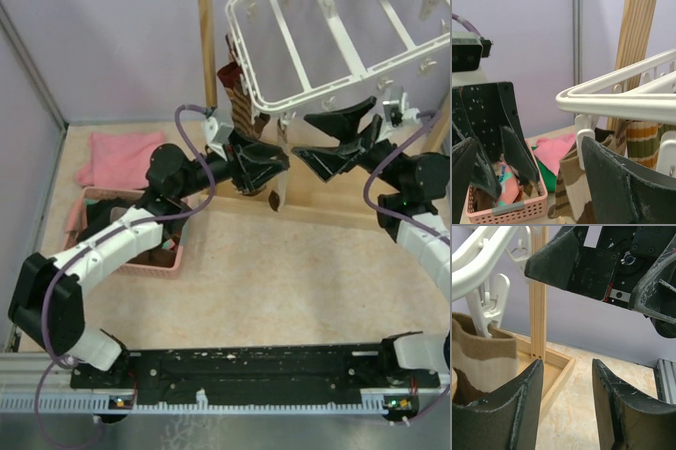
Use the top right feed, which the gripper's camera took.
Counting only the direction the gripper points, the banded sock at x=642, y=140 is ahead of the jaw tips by 9 cm.
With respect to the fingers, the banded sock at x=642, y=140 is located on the right.
